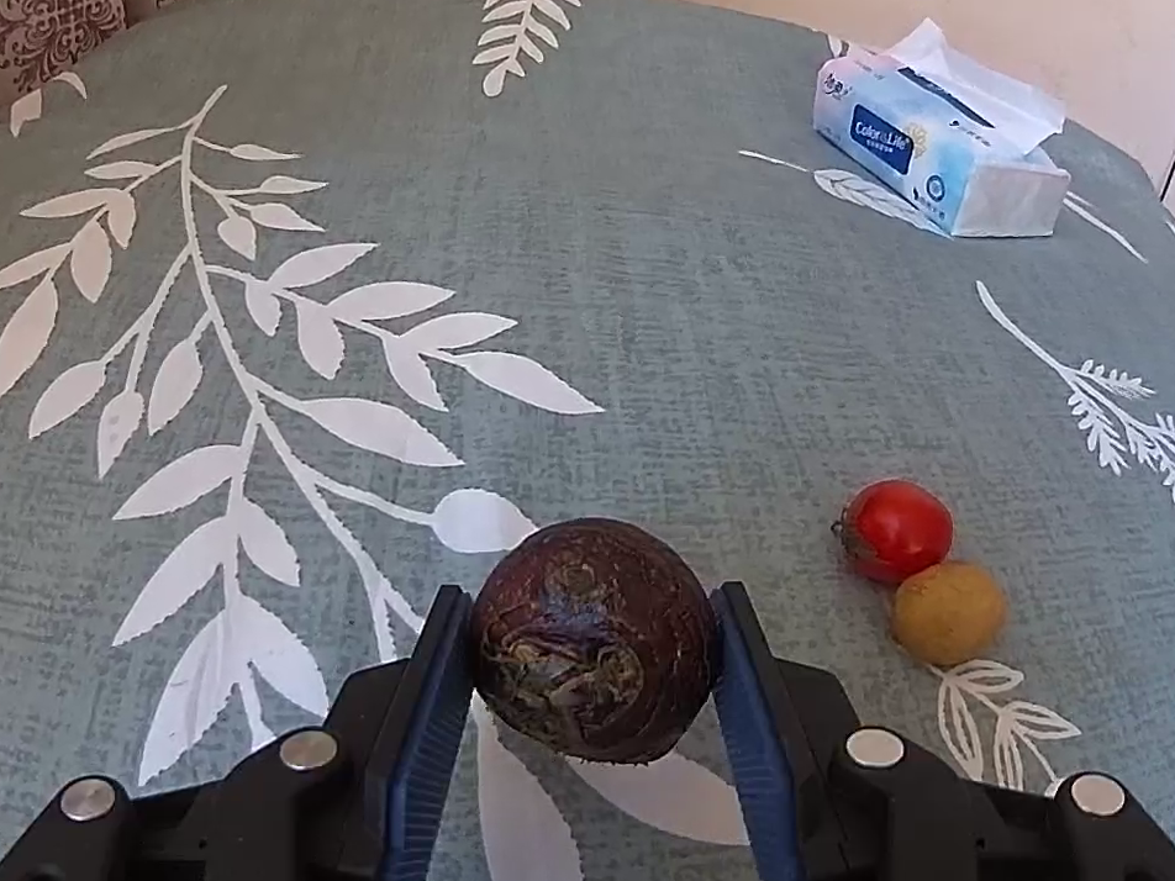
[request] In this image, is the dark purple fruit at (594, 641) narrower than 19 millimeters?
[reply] No
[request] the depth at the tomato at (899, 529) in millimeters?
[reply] 167
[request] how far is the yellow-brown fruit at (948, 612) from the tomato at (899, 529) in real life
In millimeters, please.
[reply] 24
